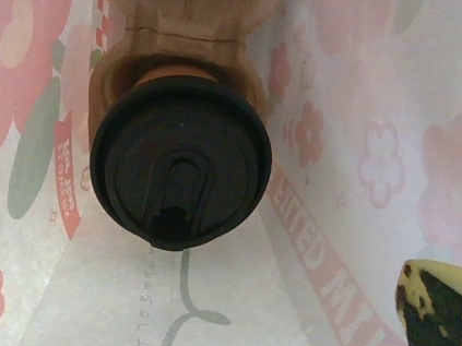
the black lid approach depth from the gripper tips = 0.10 meters
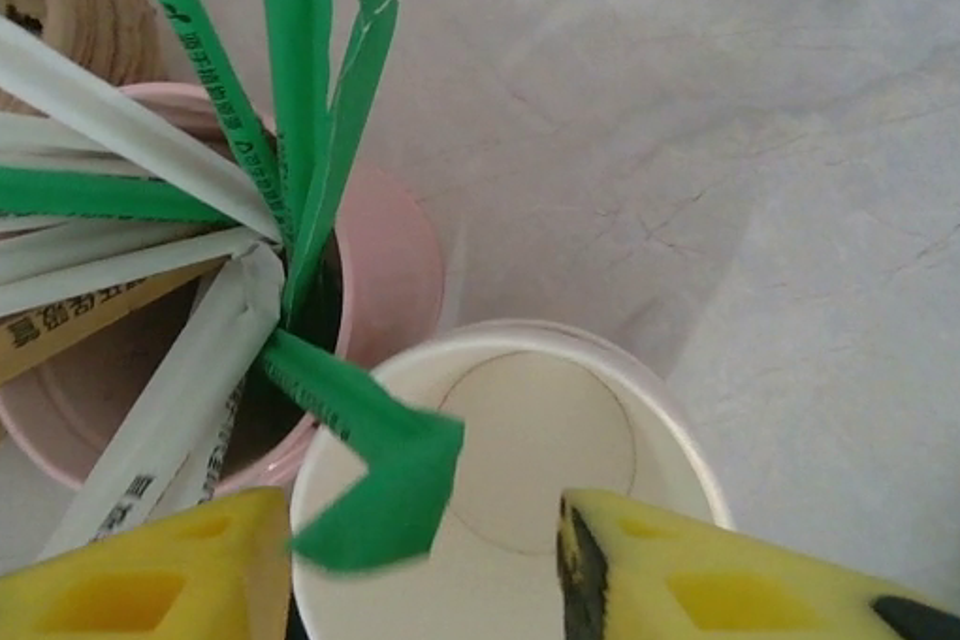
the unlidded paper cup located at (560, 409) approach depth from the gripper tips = 0.11 meters
